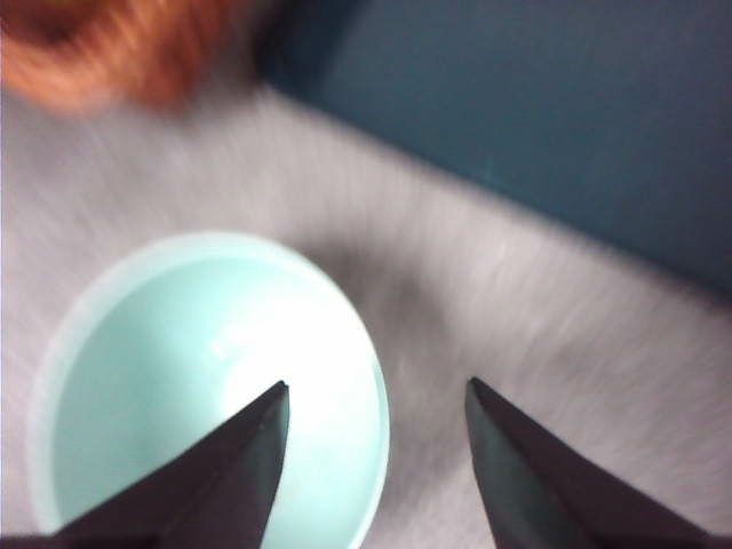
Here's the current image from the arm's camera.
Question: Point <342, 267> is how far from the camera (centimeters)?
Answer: ~22.3 centimeters

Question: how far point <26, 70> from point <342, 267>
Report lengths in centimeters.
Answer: ~14.4 centimeters

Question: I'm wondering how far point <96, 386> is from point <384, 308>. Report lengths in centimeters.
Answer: ~11.2 centimeters

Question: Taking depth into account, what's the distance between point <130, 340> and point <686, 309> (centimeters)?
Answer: ~20.6 centimeters

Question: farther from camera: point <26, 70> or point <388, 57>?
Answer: point <388, 57>

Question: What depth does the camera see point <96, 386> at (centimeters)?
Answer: ~18.9 centimeters

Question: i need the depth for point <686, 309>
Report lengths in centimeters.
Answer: ~19.0 centimeters

